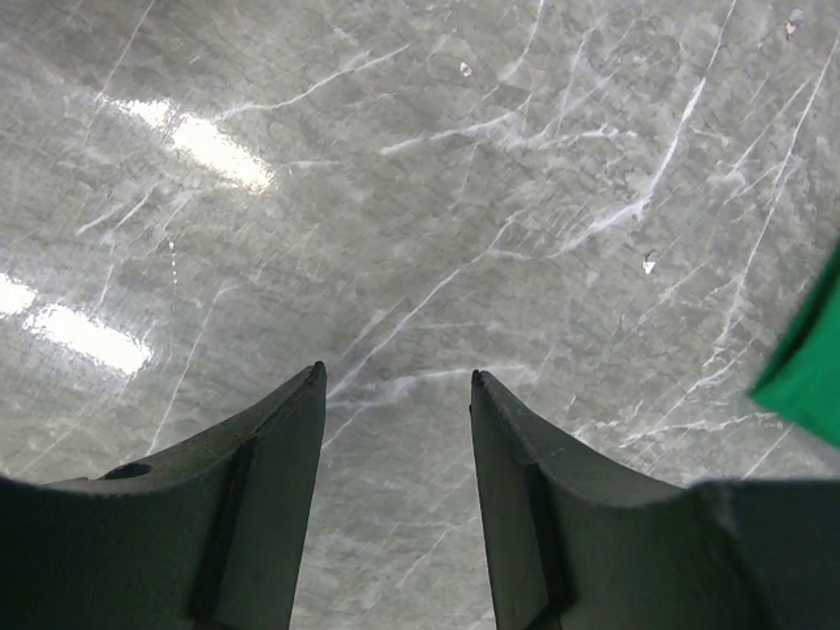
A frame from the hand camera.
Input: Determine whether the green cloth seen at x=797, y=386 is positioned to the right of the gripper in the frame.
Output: Yes.
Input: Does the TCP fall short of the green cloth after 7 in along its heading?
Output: No.
